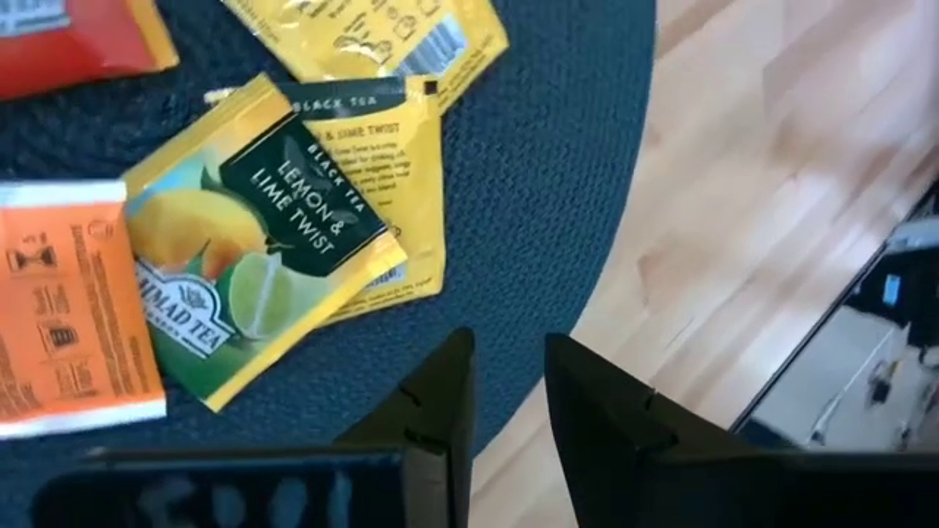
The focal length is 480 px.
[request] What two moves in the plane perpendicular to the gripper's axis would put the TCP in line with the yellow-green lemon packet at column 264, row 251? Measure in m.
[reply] 0.069 meters left, then 0.014 meters up
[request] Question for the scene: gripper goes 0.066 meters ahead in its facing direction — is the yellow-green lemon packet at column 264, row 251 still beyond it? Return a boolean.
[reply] False
